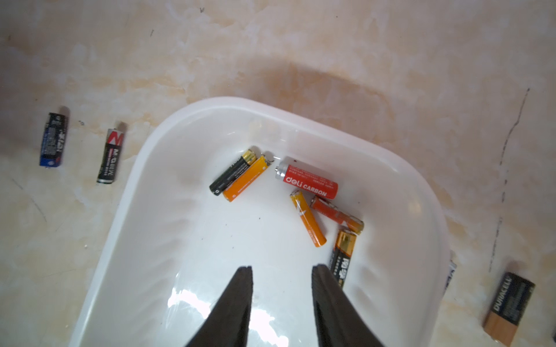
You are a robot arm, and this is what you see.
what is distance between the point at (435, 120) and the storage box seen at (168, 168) About 21.0 cm.
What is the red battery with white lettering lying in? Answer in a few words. In the white tub
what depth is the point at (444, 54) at About 16.9 cm.
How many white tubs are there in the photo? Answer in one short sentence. There is one white tub.
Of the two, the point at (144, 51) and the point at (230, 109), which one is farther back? The point at (144, 51).
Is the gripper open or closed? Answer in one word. Open
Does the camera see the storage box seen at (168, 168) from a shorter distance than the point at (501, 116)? Yes.
